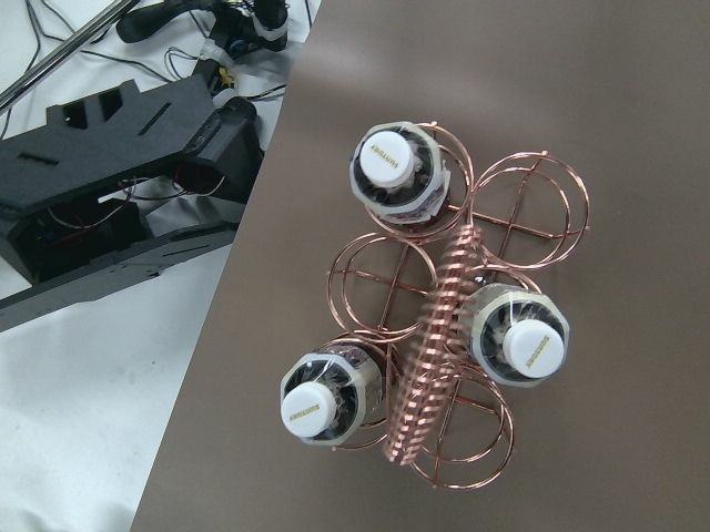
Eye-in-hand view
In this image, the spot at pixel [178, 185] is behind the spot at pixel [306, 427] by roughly 30.1 cm.
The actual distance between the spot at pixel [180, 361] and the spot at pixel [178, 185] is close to 22.3 cm.
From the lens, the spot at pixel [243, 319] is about 54.3 cm away.
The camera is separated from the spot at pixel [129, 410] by 67.1 cm.
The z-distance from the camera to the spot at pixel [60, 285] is 52.9 cm.
